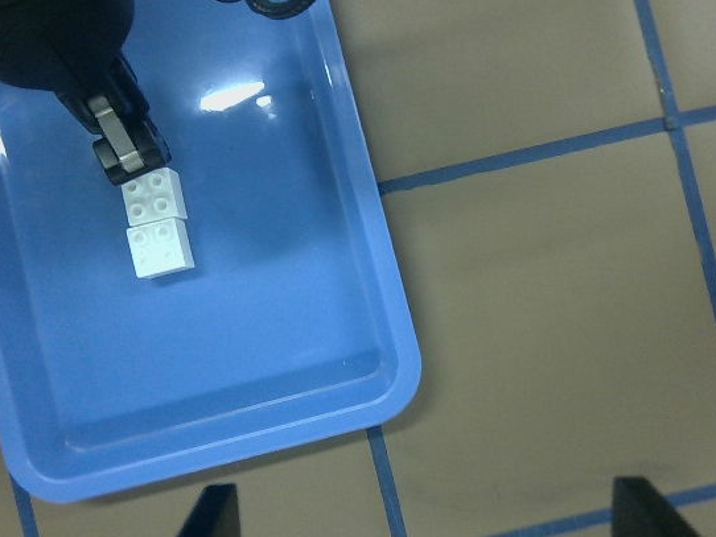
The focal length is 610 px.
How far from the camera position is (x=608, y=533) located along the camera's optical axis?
39.0cm

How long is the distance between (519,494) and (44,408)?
0.315 m

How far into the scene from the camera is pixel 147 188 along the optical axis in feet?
1.285

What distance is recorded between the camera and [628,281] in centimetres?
39.3

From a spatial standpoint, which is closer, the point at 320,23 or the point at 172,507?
the point at 320,23

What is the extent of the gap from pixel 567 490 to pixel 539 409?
0.181 ft

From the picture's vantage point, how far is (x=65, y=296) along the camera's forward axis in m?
0.415

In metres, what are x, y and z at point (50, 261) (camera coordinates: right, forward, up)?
(-0.206, 0.416, 0.004)

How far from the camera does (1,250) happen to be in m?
0.405

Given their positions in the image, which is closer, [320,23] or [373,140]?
[320,23]

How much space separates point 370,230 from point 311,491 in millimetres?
177

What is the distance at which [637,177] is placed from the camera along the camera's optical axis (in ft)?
1.293

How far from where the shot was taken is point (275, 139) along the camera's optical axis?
0.409 meters

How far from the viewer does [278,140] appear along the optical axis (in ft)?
1.343

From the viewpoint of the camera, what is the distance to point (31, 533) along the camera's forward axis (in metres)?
0.413

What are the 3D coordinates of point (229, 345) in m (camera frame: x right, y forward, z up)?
(-0.085, 0.407, -0.051)

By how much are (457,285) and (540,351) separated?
0.069 m

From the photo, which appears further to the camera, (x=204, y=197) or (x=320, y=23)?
(x=204, y=197)

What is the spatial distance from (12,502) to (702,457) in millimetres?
456

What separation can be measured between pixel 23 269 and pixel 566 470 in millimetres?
382

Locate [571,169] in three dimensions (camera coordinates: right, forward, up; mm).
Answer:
(139, 397, 65)
